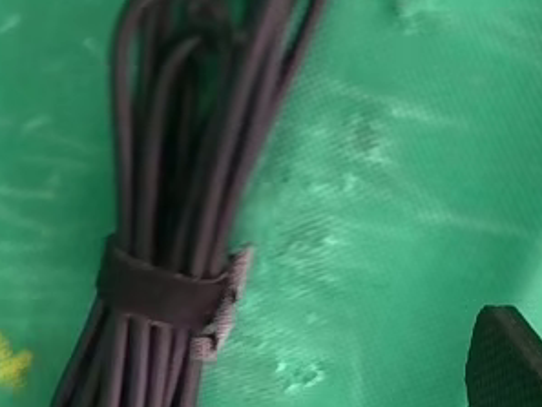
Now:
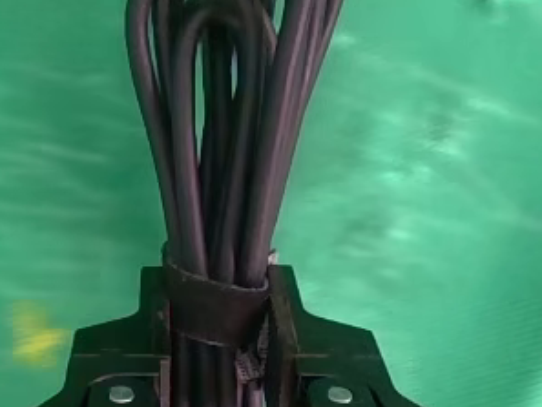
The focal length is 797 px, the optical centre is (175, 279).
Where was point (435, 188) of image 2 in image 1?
[365, 196]
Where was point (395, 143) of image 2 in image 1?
[323, 156]
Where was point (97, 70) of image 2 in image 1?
[33, 113]
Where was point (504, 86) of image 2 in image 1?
[423, 94]
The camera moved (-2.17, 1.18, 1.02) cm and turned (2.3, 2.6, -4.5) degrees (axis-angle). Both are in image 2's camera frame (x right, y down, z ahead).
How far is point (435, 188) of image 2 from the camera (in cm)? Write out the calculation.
In image 1: (365, 196)
Lens distortion: small
Corrected for the turn = (365, 196) rotated by (-2.3, -2.6, 4.5) degrees = (331, 242)
Disparity in x = 331 - 435 = -104 px
Pixels from centre = 331 - 175 = 156 px
Depth = (focal length · move right - pixels from centre · move ahead) / disparity = (797 · (-2.17) - 156 · 1.02) / (-104) = (-1729.49 - 159.12) / (-104) = -1888.61 / (-104) = 18.2 cm
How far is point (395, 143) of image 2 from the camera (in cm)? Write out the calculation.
In image 1: (323, 156)
Lens distortion: small
Corrected for the turn = (323, 156) rotated by (-2.3, -2.6, 4.5) degrees = (293, 200)
Disparity in x = 293 - 395 = -102 px
Pixels from centre = 293 - 175 = 118 px
Depth = (focal length · move right - pixels from centre · move ahead) / disparity = (797 · (-2.17) - 118 · 1.02) / (-102) = (-1729.49 - 120.36) / (-102) = -1849.85 / (-102) = 18.1 cm
